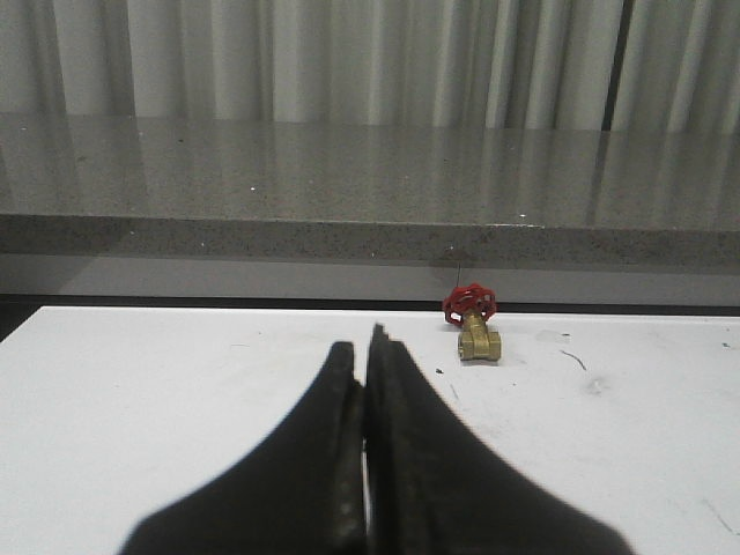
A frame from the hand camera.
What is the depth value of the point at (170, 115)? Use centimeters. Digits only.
113.4

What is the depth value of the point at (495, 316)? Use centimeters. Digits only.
58.0

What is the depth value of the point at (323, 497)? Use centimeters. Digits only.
6.3

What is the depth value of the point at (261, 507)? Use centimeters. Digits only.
6.1

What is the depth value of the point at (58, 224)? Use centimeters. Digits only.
55.2

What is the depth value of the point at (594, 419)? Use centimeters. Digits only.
42.9

